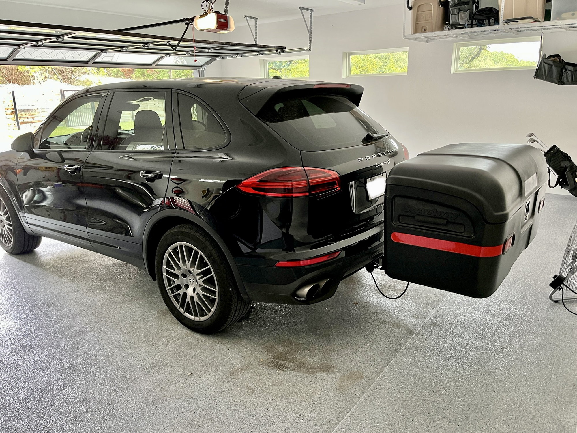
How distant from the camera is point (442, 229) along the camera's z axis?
82.8 inches

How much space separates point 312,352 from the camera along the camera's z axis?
8.37 feet

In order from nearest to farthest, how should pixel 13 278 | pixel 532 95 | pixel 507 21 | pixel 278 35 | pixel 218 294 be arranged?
pixel 218 294
pixel 13 278
pixel 507 21
pixel 532 95
pixel 278 35

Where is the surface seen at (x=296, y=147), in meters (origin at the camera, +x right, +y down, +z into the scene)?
(0.04, -0.36, 2.30)

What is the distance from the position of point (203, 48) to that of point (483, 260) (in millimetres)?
7466

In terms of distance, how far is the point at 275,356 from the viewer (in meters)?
2.52

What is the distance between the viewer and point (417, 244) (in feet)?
7.23

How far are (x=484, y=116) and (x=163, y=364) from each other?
7183 mm

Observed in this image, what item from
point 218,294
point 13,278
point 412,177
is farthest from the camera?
point 13,278

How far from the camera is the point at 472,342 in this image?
2.62m

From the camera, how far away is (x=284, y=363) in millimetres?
2447

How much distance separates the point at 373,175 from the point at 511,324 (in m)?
1.34

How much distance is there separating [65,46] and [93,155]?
4.91 meters

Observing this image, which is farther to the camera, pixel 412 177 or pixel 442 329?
pixel 442 329

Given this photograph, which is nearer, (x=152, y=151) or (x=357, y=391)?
(x=357, y=391)

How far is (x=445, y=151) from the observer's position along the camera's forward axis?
254 cm

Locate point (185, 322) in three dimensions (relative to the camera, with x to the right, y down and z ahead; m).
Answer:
(-0.66, 0.68, 2.81)

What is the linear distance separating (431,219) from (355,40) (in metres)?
7.99

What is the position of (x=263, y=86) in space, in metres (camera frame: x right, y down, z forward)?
(-0.14, -0.75, 2.54)

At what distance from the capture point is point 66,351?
8.58 feet

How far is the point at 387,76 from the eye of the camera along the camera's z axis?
29.2ft

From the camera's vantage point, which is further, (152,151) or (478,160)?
(152,151)

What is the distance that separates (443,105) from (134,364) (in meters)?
7.44
